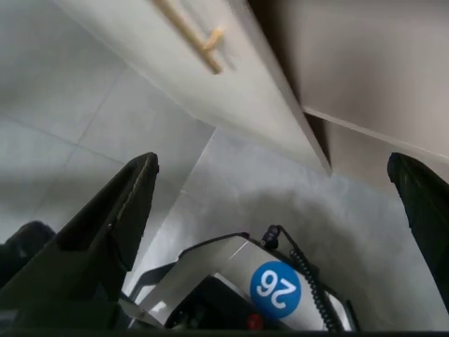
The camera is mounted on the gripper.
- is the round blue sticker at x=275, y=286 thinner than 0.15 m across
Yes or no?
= Yes.
